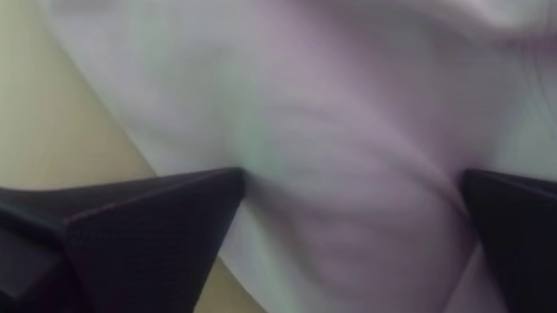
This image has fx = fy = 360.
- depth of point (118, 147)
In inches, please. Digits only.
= 5.3
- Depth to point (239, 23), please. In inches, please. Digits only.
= 4.2
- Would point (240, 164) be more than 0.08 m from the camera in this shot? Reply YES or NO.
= YES
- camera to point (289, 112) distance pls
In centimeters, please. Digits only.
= 10.4
